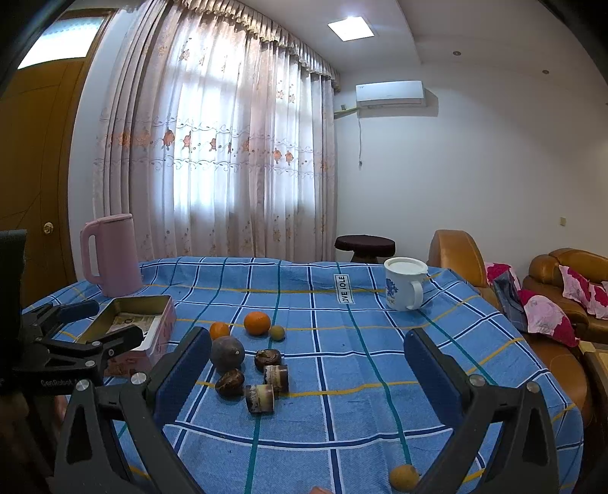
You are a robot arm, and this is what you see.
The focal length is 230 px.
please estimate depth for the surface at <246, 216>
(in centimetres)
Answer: Approximately 160.6cm
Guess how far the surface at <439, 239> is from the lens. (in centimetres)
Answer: Approximately 134.7cm
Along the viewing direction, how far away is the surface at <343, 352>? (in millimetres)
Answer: Approximately 337mm
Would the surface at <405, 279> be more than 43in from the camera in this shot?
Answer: No
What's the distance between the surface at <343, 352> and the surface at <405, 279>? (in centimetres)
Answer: Approximately 20.9cm
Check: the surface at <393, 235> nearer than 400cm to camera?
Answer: Yes
